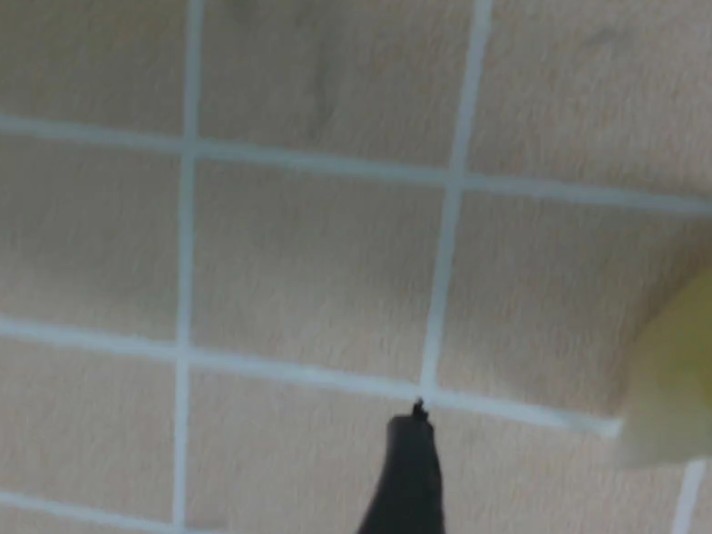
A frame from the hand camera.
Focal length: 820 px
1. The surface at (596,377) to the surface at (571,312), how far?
Roughly 14 millimetres.
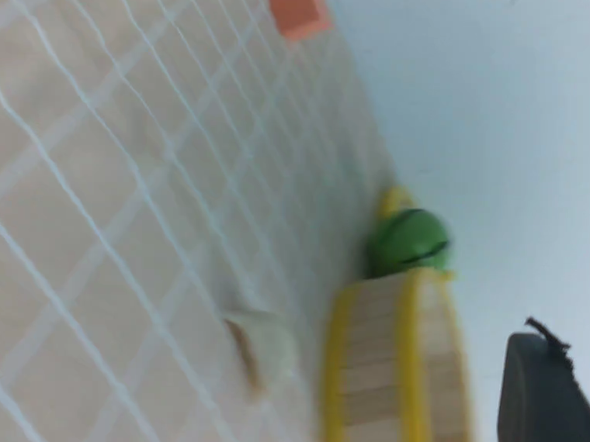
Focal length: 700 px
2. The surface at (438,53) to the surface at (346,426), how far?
Roughly 442 millimetres.
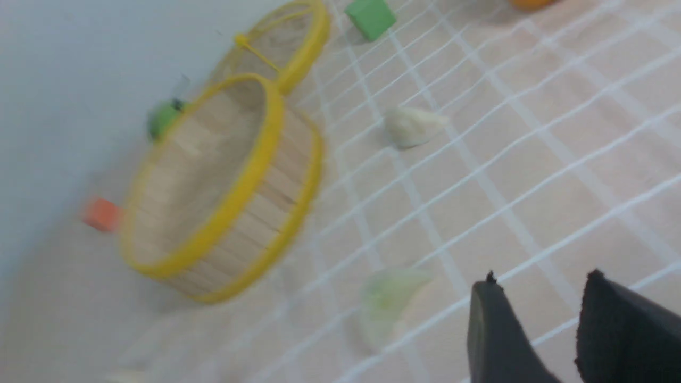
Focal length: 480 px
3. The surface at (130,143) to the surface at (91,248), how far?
Roughly 200 millimetres.
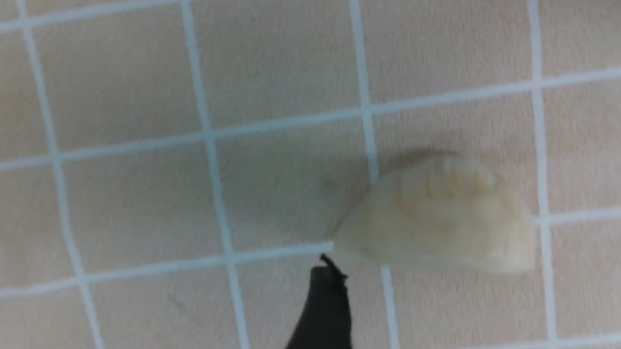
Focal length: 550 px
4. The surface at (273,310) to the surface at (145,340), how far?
Roughly 43 millimetres.
